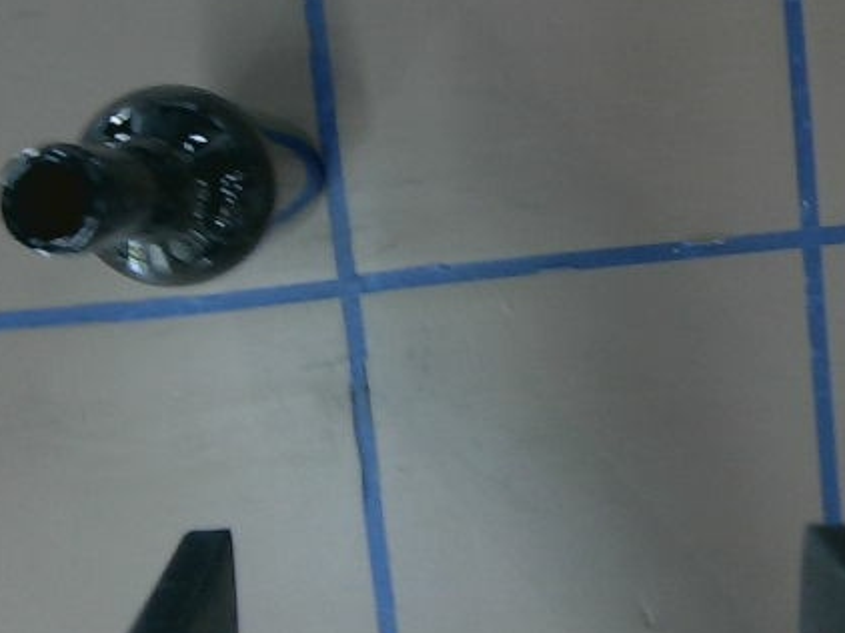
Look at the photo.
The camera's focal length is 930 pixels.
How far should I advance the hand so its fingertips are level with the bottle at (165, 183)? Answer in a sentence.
For the fingertips to be even with the bottle at (165, 183), the arm must advance 12.9 centimeters.
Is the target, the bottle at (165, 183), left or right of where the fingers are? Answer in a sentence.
To center on the bottle at (165, 183), the arm must translate left.
